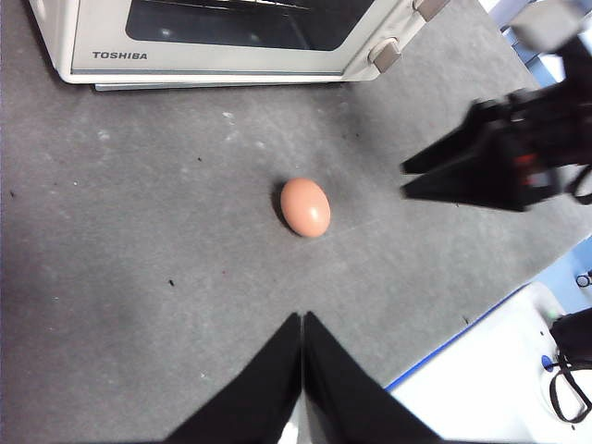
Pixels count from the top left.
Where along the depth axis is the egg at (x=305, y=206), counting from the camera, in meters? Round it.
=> 0.38
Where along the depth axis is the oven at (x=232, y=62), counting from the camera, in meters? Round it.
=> 0.39
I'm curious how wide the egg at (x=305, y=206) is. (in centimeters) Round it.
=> 5
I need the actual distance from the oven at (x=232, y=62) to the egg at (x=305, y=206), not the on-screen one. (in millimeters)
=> 150
